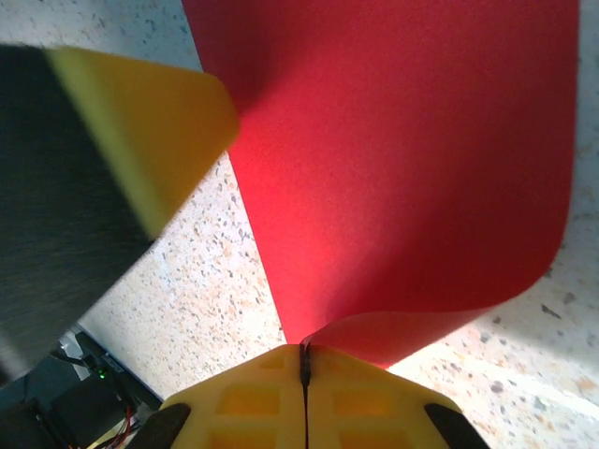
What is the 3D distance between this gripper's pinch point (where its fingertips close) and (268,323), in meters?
0.069

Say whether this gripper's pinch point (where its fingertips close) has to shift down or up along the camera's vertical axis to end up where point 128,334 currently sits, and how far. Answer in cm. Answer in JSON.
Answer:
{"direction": "down", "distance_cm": 6.0}

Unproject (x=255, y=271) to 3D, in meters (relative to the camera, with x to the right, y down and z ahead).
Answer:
(-0.019, 0.018, 0.149)

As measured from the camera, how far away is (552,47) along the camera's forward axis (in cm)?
6.1

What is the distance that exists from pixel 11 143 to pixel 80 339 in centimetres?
48.9

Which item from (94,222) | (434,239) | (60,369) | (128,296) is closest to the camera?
(94,222)

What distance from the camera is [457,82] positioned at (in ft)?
0.238

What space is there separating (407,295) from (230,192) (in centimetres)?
7.3

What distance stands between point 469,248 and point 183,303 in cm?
17.1

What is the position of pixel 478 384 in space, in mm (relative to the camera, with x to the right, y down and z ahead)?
(49, 43, 101)

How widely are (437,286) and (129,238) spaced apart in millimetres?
74

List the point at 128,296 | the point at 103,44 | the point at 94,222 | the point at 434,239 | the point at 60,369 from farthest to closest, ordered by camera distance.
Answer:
the point at 60,369 → the point at 128,296 → the point at 103,44 → the point at 434,239 → the point at 94,222

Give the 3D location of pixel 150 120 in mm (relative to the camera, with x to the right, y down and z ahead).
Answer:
(-28, -20, 68)

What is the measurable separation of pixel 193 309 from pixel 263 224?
10.0 centimetres

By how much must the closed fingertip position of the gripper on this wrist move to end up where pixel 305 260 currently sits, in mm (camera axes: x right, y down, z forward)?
(0, -24, 33)

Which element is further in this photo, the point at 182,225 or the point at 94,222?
the point at 182,225

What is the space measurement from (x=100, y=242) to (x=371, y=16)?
0.071 meters

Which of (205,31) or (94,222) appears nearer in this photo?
(94,222)

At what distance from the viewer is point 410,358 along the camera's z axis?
4.44 inches

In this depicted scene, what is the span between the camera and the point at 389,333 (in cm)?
10.3

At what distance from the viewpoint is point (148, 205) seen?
0.223ft

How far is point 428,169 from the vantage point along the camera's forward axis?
8.4 centimetres

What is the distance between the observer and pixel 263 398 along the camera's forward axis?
0.233ft

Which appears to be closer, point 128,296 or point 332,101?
point 332,101

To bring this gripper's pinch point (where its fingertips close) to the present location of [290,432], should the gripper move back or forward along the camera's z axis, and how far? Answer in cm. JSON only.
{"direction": "back", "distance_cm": 3.8}

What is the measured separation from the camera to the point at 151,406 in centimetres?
36.8

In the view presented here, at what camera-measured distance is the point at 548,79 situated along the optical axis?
63mm
